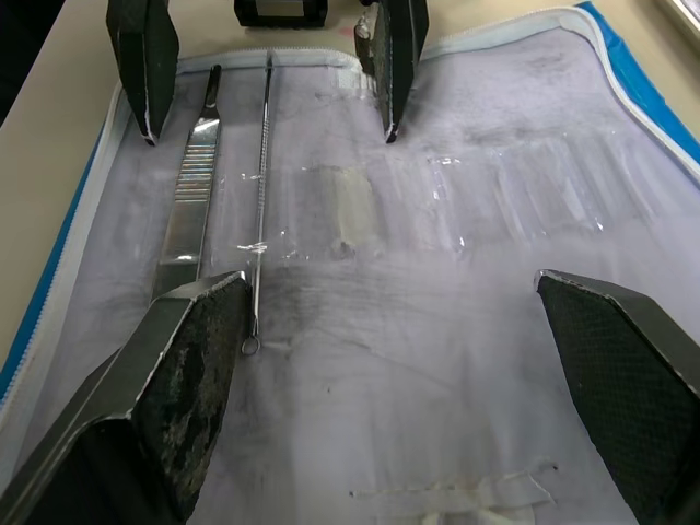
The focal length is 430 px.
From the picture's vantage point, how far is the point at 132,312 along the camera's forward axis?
9.9cm

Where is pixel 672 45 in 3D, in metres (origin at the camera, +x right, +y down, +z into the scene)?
(0.128, -0.084, 0.167)

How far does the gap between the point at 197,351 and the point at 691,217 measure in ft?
0.403

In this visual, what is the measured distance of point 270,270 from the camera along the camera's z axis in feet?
0.348

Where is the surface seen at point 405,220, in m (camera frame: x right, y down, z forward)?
(0.015, -0.010, 0.115)

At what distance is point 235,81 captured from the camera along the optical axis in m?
0.149

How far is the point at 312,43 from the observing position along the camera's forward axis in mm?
167

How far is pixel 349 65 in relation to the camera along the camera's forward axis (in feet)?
0.496

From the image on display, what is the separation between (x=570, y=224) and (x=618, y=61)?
3.04 inches

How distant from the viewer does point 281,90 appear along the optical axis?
14.7 cm

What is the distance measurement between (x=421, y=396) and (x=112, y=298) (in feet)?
0.245

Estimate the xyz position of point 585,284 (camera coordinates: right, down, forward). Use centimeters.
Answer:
(4.6, 0.5, 8.2)

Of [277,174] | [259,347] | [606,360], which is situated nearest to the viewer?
[606,360]

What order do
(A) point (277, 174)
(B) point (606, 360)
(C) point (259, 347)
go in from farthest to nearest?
(A) point (277, 174) > (C) point (259, 347) > (B) point (606, 360)

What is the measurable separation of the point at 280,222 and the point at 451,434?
0.066m

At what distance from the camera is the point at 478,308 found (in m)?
0.102

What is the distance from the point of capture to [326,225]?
0.370 ft

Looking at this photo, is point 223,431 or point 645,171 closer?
point 223,431

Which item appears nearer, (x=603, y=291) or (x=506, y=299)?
(x=603, y=291)

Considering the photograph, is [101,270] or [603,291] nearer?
[603,291]

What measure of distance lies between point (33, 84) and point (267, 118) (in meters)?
0.082

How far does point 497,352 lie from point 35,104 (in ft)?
0.522

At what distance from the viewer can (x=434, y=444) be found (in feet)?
0.285
